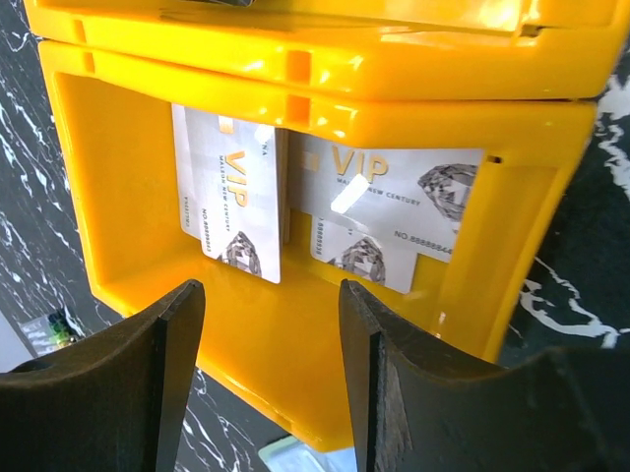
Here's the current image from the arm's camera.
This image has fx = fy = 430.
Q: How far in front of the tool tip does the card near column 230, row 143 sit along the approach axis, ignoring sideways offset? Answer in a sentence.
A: Along the tool axis, the card near column 230, row 143 sits beyond the tool tip by 7.1 centimeters.
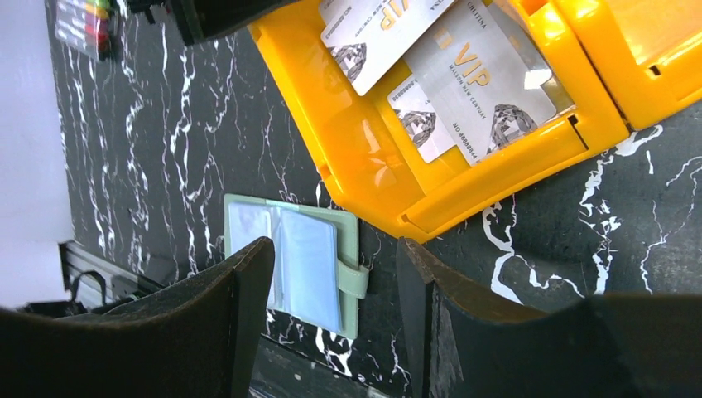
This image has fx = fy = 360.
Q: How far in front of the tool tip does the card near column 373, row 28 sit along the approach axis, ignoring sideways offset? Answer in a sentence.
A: Along the tool axis, the card near column 373, row 28 sits beyond the tool tip by 13.4 centimeters.
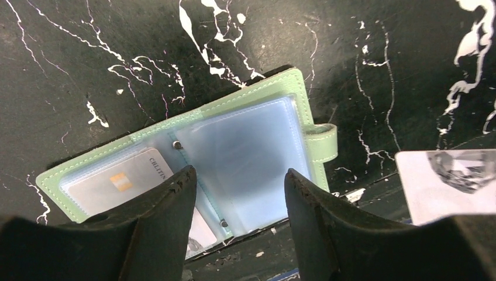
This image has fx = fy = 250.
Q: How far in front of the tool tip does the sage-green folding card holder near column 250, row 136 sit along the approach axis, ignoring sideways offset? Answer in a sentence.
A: Along the tool axis, the sage-green folding card holder near column 250, row 136 sits beyond the tool tip by 1.1 centimeters.
